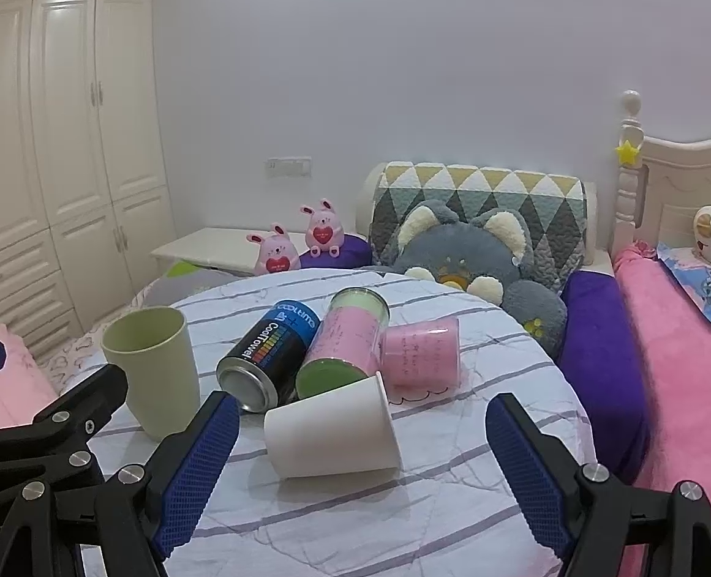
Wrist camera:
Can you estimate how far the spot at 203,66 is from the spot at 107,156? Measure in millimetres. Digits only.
692

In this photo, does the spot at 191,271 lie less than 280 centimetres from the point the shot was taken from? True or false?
true

